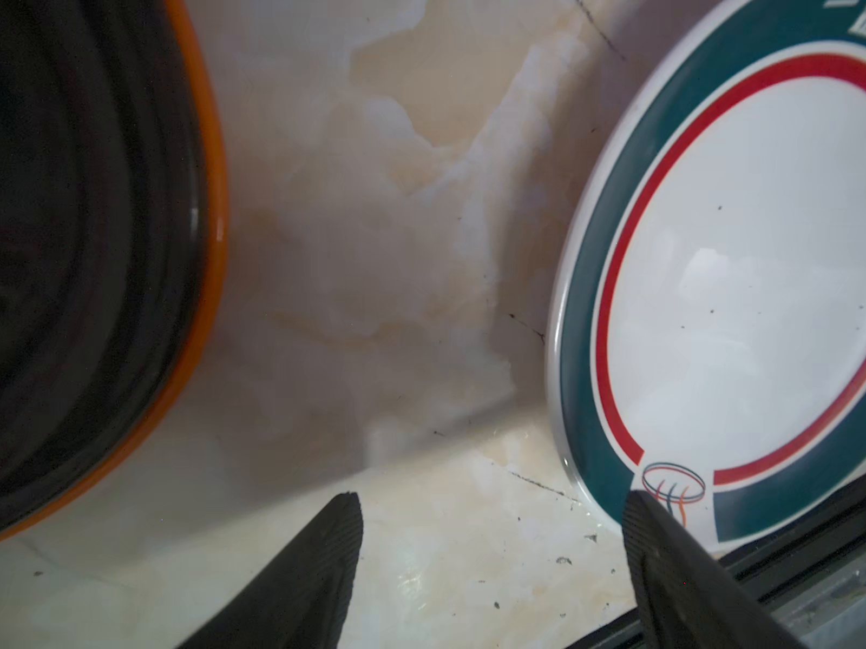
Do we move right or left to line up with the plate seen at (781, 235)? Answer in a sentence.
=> Relative to the gripper, the plate seen at (781, 235) is on the right.
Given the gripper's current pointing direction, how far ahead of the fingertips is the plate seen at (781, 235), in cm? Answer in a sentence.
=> Looking down the gripper's axis, the fingertips are behind the plate seen at (781, 235) by 5.4cm.
